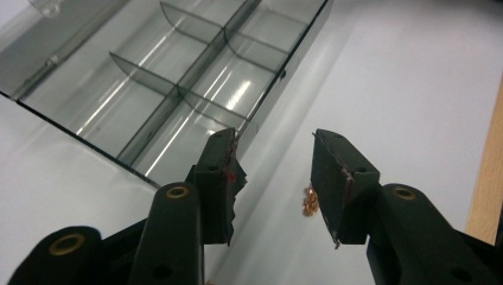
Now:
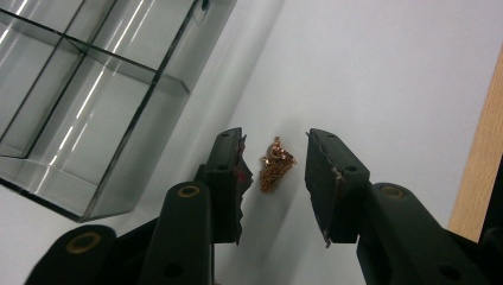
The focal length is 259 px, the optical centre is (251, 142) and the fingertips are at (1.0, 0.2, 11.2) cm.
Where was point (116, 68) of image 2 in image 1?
[203, 111]
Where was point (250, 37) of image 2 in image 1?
[301, 99]
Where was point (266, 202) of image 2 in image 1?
[305, 223]
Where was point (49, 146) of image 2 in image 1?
[141, 162]
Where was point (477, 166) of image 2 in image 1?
[480, 219]
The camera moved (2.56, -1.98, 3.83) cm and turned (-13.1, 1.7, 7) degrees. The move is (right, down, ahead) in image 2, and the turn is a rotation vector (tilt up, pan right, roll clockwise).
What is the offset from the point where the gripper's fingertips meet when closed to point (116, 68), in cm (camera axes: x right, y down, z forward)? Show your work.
In image 1: (203, 111)
Lens distortion: small
Corrected for the turn = (203, 111) rotated by (13.1, -1.7, -7) degrees = (185, 55)
Parallax in x = 185 − 116 = 69 px
Pixels from centre = 185 − 251 = -66 px
Depth = (focal length × move right − pixels from centre × move ahead) / parallax = (259 × 2.56 − (-66) × 3.83) / 69 = (663.04 − (-252.78)) / 69 = 915.82 / 69 = 13.3 cm
Right of the camera = (x − centre x) × depth / focal length = (116 − 251) × 13.3 / 259 = -6.9 cm
Down from the camera = (y − centre y) × depth / focal length = (68 − 142) × 13.3 / 259 = -3.8 cm
From the fingertips = (right, down, depth) − fingertips = (-6.9, -3.8, 13.3) − (1.0, 0.2, 11.2) = (-7.9, -4.0, 2.1) cm
Between the fingers? no
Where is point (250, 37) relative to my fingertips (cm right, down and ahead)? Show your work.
In image 1: (301, 99)
Lens distortion: small
Corrected for the turn = (301, 99) rotated by (13.1, -1.7, -7) degrees = (287, 29)
Parallax in x = 287 − 250 = 37 px
Pixels from centre = 287 − 251 = 36 px
Depth = (focal length × move right − pixels from centre × move ahead) / parallax = (259 × 2.56 − 36 × 3.83) / 37 = (663.04 − 137.88) / 37 = 525.16 / 37 = 14.2 cm
Right of the camera = (x − centre x) × depth / focal length = (250 − 251) × 14.2 / 259 = -0.1 cm
Down from the camera = (y − centre y) × depth / focal length = (37 − 142) × 14.2 / 259 = -5.8 cm
From the fingertips = (right, down, depth) − fingertips = (-0.1, -5.8, 14.2) − (1.0, 0.2, 11.2) = (-1.1, -6.0, 3.0) cm
Between the fingers? no
